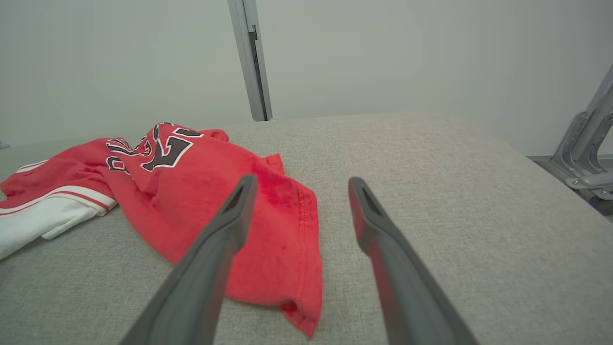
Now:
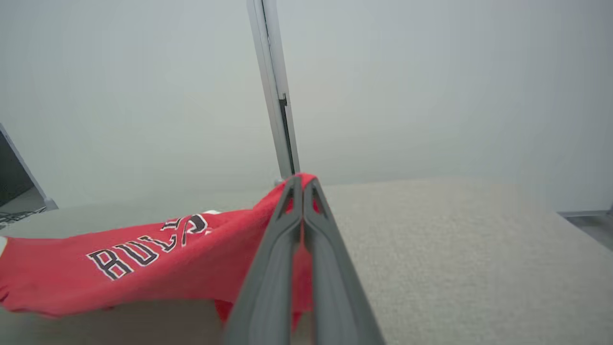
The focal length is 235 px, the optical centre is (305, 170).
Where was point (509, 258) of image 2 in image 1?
[451, 165]
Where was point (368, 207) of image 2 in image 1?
[332, 132]
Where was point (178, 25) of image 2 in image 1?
out of view
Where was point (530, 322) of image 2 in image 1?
[459, 207]
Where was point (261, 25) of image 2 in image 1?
out of view
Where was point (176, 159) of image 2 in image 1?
[139, 96]
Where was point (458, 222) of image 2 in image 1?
[411, 141]
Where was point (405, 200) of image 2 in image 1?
[367, 126]
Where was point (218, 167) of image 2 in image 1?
[185, 106]
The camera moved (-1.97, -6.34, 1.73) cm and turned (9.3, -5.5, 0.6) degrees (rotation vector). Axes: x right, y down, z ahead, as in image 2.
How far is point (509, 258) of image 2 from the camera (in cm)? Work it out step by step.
Match in image 1: (451, 165)
Lens distortion: too large to triangulate
Depth by eye ≈ 26.2 cm
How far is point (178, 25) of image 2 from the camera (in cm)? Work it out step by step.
Match in image 1: out of view, so can't triangulate
Depth by eye ≈ 59.7 cm
